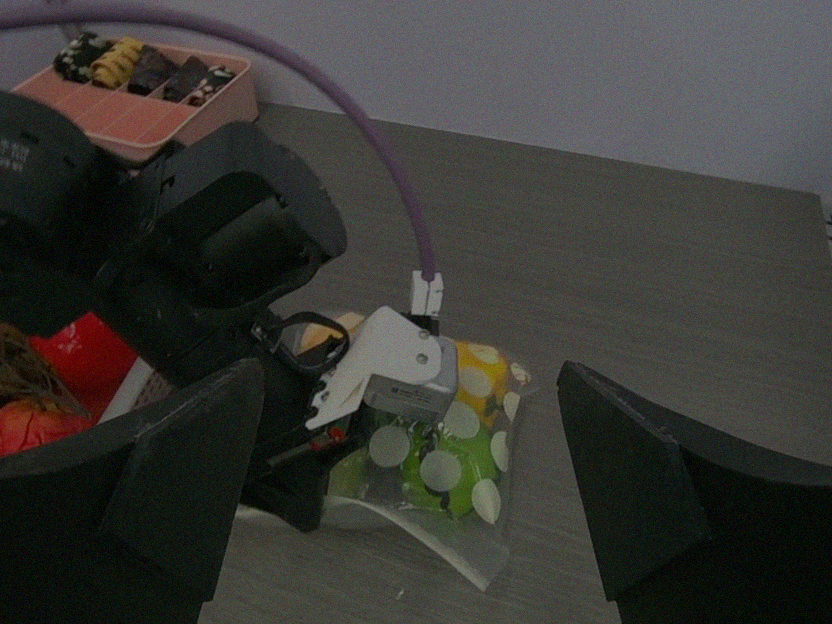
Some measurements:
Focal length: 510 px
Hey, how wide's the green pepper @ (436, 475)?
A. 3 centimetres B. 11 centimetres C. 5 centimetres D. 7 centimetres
D
